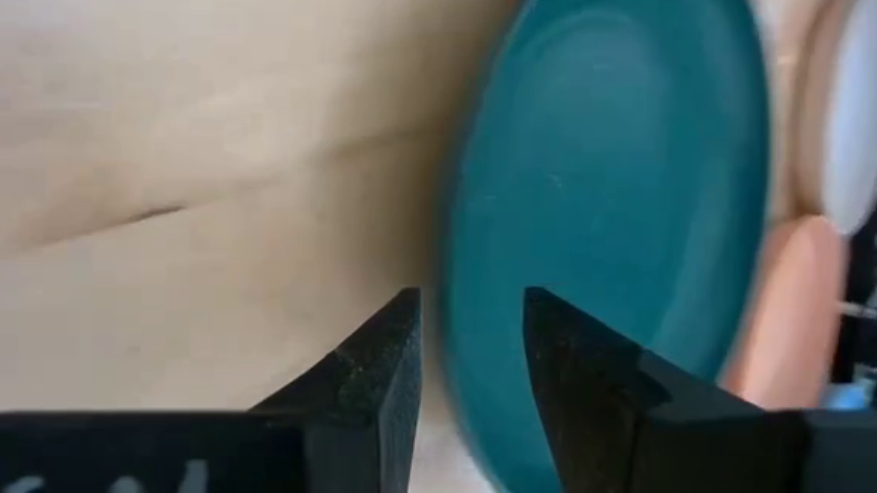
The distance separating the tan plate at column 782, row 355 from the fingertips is 14.6 in.
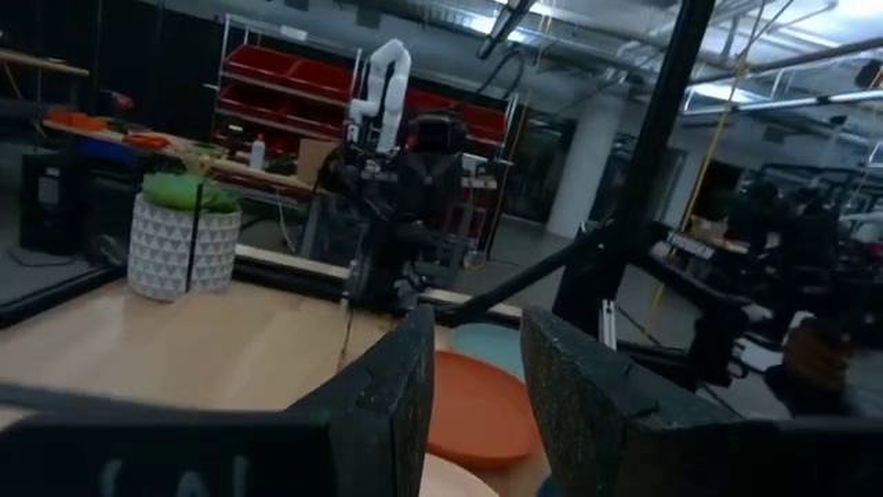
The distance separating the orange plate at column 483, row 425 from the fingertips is 17.4 in.
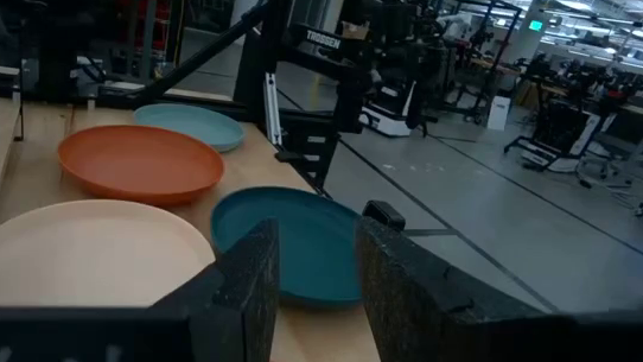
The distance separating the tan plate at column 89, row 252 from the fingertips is 12.6 in.
